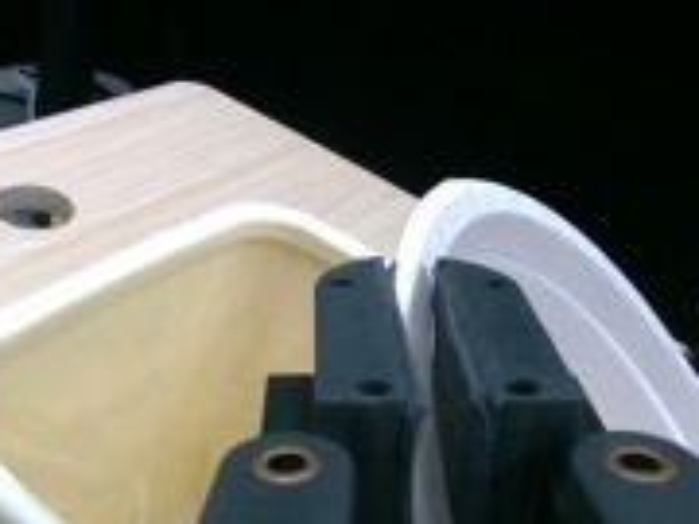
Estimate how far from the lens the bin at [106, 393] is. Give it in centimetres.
About 27.4 cm.
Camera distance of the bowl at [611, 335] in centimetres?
About 19.8 cm.
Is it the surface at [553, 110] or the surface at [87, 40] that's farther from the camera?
The surface at [87, 40].
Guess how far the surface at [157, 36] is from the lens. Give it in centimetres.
About 146.2 cm.
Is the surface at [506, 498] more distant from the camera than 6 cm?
Yes.
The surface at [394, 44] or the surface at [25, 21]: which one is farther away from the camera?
The surface at [25, 21].
